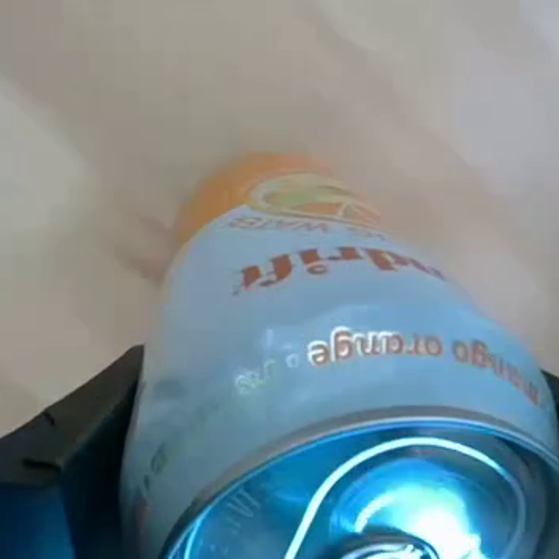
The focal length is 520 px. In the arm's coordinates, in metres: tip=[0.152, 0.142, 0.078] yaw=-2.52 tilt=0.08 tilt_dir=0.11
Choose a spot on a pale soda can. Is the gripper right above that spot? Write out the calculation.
Pale soda can: pixel (339, 365)
Where the gripper would land: (340, 373)
Gap right in the image ≈ -0.002 m
Gap up in the image ≈ 0.023 m
Image right, in the arm's axes = (cos(yaw), sin(yaw)) = (cos(-2.52), sin(-2.52)) = (-0.813, -0.582)
Image up, in the arm's axes = (-sin(yaw), cos(yaw)) = (0.582, -0.813)
Move = gap right * image right + gap up * image up = -0.002 * (-0.813, -0.582) + 0.023 * (0.582, -0.813) = (0.015, -0.018) m
New position = tip + move = (0.152, 0.142) + (0.015, -0.018) = (0.167, 0.124) m
Distance to move = sqrt(0.015^2 + (-0.018)^2) = 0.023 m
Lined up (within 0.02 m)? 0.023 >= 0.02, so no
